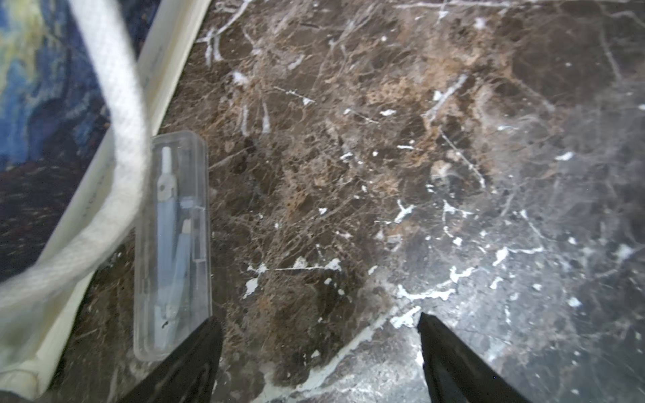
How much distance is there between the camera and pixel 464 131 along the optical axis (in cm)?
15.3

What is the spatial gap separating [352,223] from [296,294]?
0.186 ft

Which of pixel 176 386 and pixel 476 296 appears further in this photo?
pixel 476 296

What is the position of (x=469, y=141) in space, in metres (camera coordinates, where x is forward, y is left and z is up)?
(0.152, -0.100, 0.038)

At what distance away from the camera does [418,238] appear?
0.145 metres

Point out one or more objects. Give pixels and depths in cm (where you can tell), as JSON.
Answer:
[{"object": "compass", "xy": [169, 216], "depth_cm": 15.5}, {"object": "clear case", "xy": [199, 164]}]

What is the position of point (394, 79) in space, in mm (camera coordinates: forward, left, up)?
(164, -54, 83)

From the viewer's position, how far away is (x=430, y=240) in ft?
0.474

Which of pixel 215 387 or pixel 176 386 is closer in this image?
pixel 176 386

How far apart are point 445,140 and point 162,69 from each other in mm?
207

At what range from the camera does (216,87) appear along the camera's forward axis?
17.9 centimetres

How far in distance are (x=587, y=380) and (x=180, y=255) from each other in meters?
0.248

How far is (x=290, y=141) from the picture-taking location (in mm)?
165

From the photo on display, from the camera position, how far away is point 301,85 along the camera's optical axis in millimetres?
172

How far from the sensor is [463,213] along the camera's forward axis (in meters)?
0.145

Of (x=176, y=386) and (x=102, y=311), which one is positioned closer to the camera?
(x=176, y=386)

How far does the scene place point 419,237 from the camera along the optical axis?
145 millimetres

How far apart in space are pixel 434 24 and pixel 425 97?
57mm
